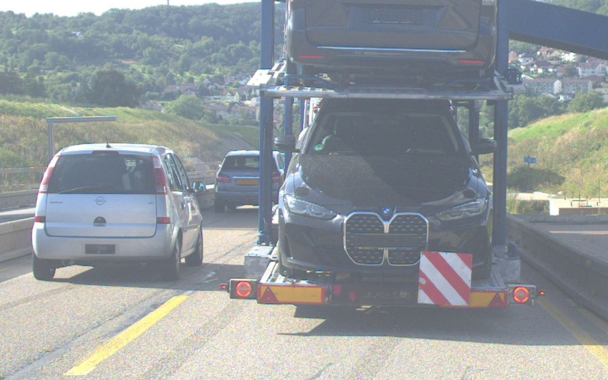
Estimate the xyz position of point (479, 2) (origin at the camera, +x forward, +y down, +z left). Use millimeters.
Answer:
(14266, -1554, -1459)

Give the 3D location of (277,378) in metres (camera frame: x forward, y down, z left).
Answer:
(11.51, 1.26, 0.18)

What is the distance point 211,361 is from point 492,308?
2614 mm

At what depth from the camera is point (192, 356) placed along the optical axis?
12792mm

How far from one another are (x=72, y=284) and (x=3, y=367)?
750 centimetres

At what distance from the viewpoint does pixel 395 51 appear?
46.8ft

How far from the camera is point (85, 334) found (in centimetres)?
1412

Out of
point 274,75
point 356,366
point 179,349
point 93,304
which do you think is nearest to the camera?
point 356,366

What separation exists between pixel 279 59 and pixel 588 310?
3.96 m

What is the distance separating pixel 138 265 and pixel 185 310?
128 inches

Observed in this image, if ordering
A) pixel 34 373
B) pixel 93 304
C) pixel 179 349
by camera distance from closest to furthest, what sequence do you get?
pixel 34 373 → pixel 179 349 → pixel 93 304

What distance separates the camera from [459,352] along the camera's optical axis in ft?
43.2

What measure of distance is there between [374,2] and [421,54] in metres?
0.58

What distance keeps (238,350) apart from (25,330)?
223 centimetres

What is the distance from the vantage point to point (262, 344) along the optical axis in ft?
44.8

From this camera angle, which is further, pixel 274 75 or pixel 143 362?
pixel 274 75

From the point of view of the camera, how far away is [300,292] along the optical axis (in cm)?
1385

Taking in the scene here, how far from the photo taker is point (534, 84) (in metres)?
14.9

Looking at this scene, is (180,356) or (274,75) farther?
(274,75)

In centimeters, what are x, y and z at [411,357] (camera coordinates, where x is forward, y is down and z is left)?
(1287, 125, -81)

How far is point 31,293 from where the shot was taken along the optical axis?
18205 mm

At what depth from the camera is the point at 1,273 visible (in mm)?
20974
